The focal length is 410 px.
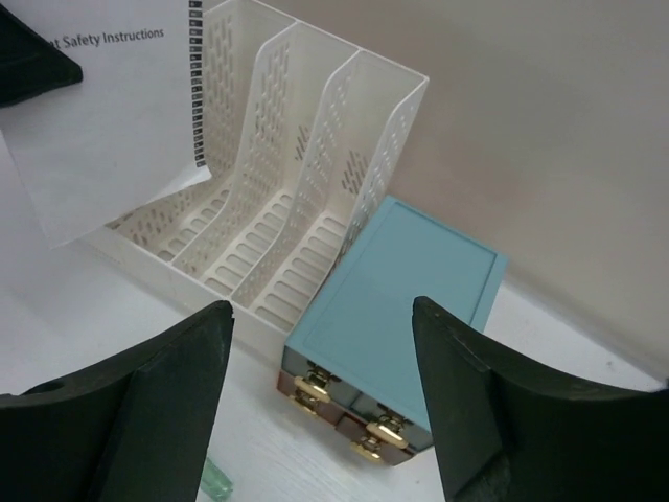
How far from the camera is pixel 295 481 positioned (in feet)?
1.448

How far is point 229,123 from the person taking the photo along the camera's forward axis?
590 mm

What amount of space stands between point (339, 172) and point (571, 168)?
28.8cm

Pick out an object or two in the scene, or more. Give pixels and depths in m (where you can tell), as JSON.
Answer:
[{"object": "white printed paper booklet", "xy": [106, 126], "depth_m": 0.352}, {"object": "white slotted plastic rack", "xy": [283, 209]}]

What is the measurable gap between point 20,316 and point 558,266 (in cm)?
70.8

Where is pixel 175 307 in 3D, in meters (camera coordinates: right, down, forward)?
(-0.207, 0.069, 0.529)

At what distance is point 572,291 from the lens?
605 mm

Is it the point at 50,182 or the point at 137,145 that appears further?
the point at 137,145

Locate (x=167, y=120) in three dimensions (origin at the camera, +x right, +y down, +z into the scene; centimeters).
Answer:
(-16.5, -13.0, 40.0)

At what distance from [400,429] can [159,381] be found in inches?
13.04

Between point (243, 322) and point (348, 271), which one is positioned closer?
point (348, 271)

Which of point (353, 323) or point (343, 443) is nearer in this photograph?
point (353, 323)

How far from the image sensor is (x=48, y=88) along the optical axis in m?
0.286

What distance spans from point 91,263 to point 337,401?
376mm

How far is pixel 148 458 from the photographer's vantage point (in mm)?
83

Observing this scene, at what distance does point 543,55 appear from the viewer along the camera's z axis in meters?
0.431

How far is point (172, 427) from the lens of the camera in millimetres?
96

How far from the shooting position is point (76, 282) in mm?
525
